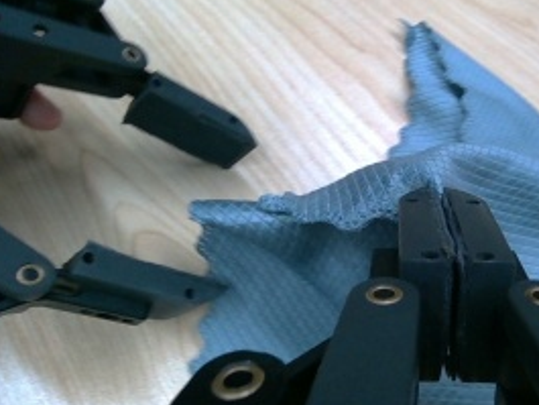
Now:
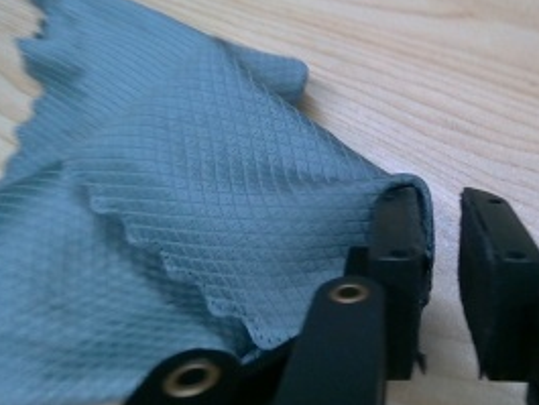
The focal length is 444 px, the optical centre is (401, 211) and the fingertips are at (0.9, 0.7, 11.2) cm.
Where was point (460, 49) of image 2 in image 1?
out of view
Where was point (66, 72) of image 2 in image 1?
[438, 114]
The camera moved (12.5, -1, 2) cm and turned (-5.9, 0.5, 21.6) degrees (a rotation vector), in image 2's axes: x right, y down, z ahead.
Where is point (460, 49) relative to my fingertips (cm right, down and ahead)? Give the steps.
Same point in image 1: out of view, so can't triangulate
Depth ≈ 17.4 cm
Right of the camera = (x − centre x) × depth / focal length = (460 − 401) × 17.4 / 444 = 2.3 cm
Down from the camera = (y − centre y) × depth / focal length = (49 − 211) × 17.4 / 444 = -6.3 cm
Offset = (right, down, depth) − fingertips = (2.3, -6.3, 17.4) − (0.9, 0.7, 11.2) = (1.4, -7.0, 6.2) cm
Between the fingers? no
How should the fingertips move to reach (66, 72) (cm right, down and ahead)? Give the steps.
Same point in image 1: (438, 114)
Lens distortion: small
Without the rotation = (438, 114) rotated by (5.9, -0.5, -21.6) degrees = (387, 60)
Parallax in x = 387 − 66 = 321 px
Pixels from centre = 387 − 401 = -14 px
Depth = (focal length × move right − pixels from centre × move ahead) / parallax = (444 × 12.5 − (-14) × 2) / 321 = (5550 − (-28)) / 321 = 5578 / 321 = 17.4 cm
Right of the camera ≈ -13.3 cm
Down from the camera ≈ -5.5 cm
Offset = (right, down, depth) − fingertips = (-13.3, -5.5, 17.4) − (0.9, 0.7, 11.2) = (-14.2, -6.2, 6.2) cm
Between the fingers? no
